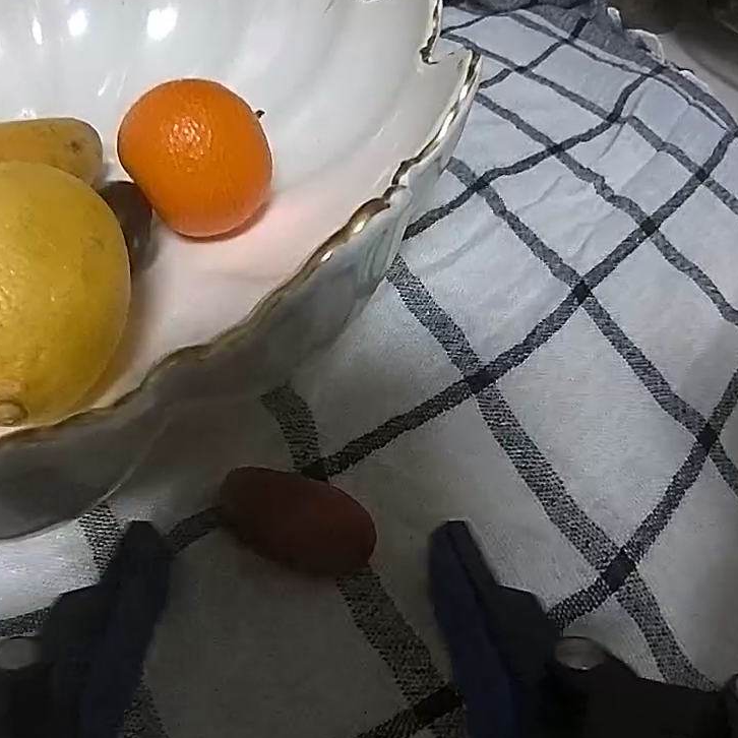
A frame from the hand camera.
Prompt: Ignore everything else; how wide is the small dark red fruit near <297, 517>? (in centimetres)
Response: 1.9

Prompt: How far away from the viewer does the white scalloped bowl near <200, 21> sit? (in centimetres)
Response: 23.3

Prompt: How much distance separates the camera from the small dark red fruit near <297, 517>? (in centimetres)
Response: 12.0

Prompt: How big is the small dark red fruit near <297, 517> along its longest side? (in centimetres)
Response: 3.4

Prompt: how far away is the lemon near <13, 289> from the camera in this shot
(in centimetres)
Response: 11.0

